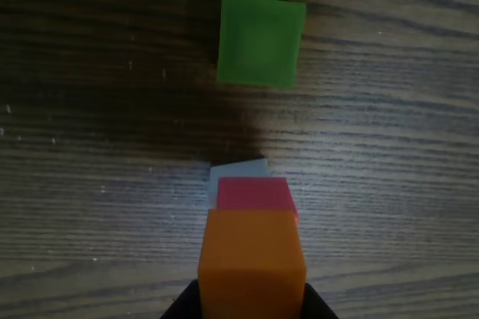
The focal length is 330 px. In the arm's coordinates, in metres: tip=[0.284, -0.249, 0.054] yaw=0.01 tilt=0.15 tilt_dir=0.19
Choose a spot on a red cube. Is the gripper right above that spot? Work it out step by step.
Red cube: pixel (255, 194)
Spot straight below the gripper: (246, 301)
Gap right in the picture ≈ 0.005 m
Gap up in the picture ≈ 0.021 m
Picture right, in the arm's axes = (cos(yaw), sin(yaw)) = (cos(0.01), sin(0.01)) = (1.000, 0.010)
Picture up, in the arm's axes = (-sin(yaw), cos(yaw)) = (-0.010, 1.000)
Move = gap right · picture right + gap up · picture up = 0.005 · (1.000, 0.010) + 0.021 · (-0.010, 1.000) = (0.005, 0.021) m
Target = tip + move = (0.284, -0.249) + (0.005, 0.021) = (0.289, -0.228) m
Length of the move = √(0.005² + 0.021²) = 0.022 m
Lined up (within 0.02 m)? 0.022 ≥ 0.02, so no
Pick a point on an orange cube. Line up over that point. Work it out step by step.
Orange cube: pixel (251, 265)
Spot straight below the gripper: (246, 301)
Gap right in the picture ≈ 0.001 m
Gap up in the picture ≈ 0.020 m
Picture right, in the arm's axes = (cos(yaw), sin(yaw)) = (cos(0.01), sin(0.01)) = (1.000, 0.010)
Picture up, in the arm's axes = (-sin(yaw), cos(yaw)) = (-0.010, 1.000)
Move = gap right · picture right + gap up · picture up = 0.001 · (1.000, 0.010) + 0.020 · (-0.010, 1.000) = (0.001, 0.020) m
Target = tip + move = (0.284, -0.249) + (0.001, 0.020) = (0.285, -0.229) m
Length of the move = √(0.001² + 0.020²) = 0.02002 m
Lined up to begin with (within 0.02 m)? 0.02002 ≥ 0.02, so no
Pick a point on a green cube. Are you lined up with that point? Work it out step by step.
Green cube: pixel (260, 41)
Spot straight below the gripper: (246, 301)
Gap right in the picture ≈ 0.009 m
Gap up in the picture ≈ 0.070 m
Picture right, in the arm's axes = (cos(yaw), sin(yaw)) = (cos(0.01), sin(0.01)) = (1.000, 0.010)
Picture up, in the arm's axes = (-sin(yaw), cos(yaw)) = (-0.010, 1.000)
Move = gap right · picture right + gap up · picture up = 0.009 · (1.000, 0.010) + 0.070 · (-0.010, 1.000) = (0.008, 0.070) m
Target = tip + move = (0.284, -0.249) + (0.008, 0.070) = (0.292, -0.179) m
Length of the move = √(0.008² + 0.070²) = 0.070 m
Lined up (within 0.02 m)? 0.070 ≥ 0.02, so no
